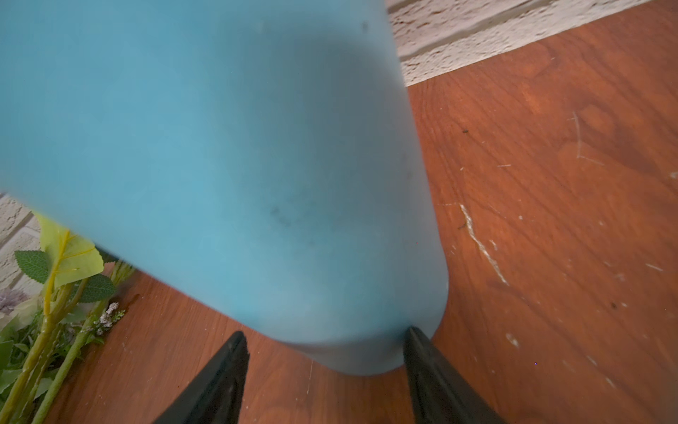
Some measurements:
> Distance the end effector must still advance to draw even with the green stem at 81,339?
9.3 cm
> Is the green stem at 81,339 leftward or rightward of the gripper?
Left
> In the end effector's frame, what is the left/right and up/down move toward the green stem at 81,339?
Left 23.4 cm, down 12.5 cm
